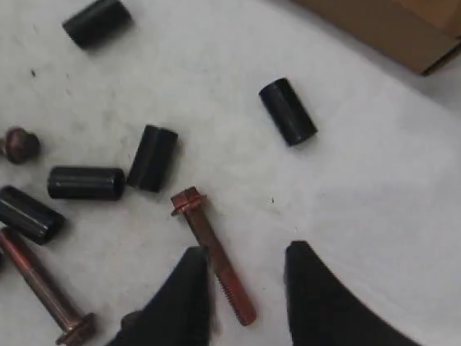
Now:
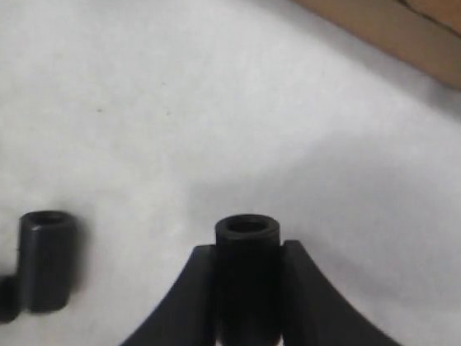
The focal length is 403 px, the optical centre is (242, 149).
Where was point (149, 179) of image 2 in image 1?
[199, 128]
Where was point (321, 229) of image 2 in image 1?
[335, 192]
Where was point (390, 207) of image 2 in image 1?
[393, 182]
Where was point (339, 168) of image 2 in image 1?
[357, 144]
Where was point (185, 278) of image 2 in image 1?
on the gripper
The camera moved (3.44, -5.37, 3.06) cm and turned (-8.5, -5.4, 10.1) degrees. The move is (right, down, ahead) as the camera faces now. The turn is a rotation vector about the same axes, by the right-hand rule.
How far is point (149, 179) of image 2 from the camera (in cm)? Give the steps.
Match in image 1: (199, 128)
Lens distortion: small
With the camera's turn undone = (199, 128) rotated by (8.5, 5.4, -10.1) degrees = (228, 72)
Shift in y = 72 - 179 = -107 px
Pixels from centre = 72 - 149 = -77 px
Depth = (focal length * move down - pixels from centre * move ahead) / shift = (403 * (-5.37) - (-77) * 3.06) / (-107) = (-2164.11 - (-235.62)) / (-107) = -1928.49 / (-107) = 18.0 cm
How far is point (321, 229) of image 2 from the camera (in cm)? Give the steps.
Match in image 1: (335, 192)
Lens distortion: small
With the camera's turn undone = (335, 192) rotated by (8.5, 5.4, -10.1) degrees = (377, 112)
Shift in y = 112 - 229 = -117 px
Pixels from centre = 112 - 149 = -37 px
Depth = (focal length * move down - pixels from centre * move ahead) / shift = (403 * (-5.37) - (-37) * 3.06) / (-117) = (-2164.11 - (-113.22)) / (-117) = -2050.89 / (-117) = 17.5 cm
